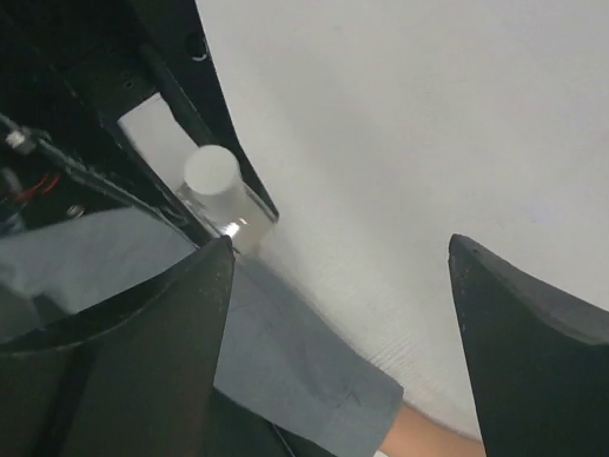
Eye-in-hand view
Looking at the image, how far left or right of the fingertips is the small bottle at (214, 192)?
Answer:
Left: 37 millimeters.
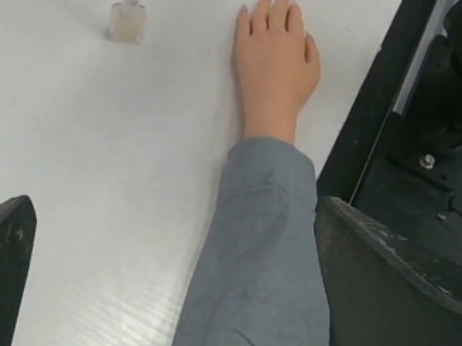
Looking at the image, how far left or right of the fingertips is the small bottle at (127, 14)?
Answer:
Left: 49 millimeters.
